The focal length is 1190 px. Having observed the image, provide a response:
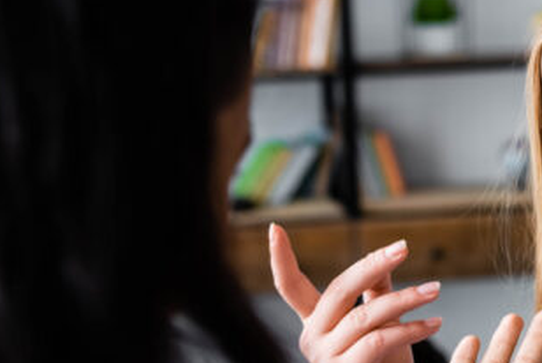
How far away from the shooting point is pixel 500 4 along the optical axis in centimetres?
415

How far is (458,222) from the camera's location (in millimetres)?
3773

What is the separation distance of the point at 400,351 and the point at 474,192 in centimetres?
283

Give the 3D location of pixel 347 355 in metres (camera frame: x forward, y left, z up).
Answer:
(1.15, -0.07, -0.17)

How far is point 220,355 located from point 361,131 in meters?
3.57

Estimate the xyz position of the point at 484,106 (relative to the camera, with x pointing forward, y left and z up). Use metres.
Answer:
(4.24, -0.76, 0.27)

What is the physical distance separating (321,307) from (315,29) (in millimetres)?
2761

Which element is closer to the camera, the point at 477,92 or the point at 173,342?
the point at 173,342

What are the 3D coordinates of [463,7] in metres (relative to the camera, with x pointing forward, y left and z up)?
(4.16, -0.67, 0.61)

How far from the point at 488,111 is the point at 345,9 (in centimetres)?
69

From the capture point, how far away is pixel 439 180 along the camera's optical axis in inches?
169

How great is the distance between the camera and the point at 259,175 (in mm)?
3942

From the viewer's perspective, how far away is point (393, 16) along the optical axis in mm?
4178

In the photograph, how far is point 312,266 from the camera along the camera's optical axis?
3807 millimetres

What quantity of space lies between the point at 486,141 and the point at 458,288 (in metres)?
0.54

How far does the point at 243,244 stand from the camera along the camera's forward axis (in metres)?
3.92

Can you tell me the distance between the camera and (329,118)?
13.6ft

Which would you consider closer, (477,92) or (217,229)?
(217,229)

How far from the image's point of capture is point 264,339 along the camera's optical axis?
0.65 metres

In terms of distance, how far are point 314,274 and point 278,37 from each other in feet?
2.51
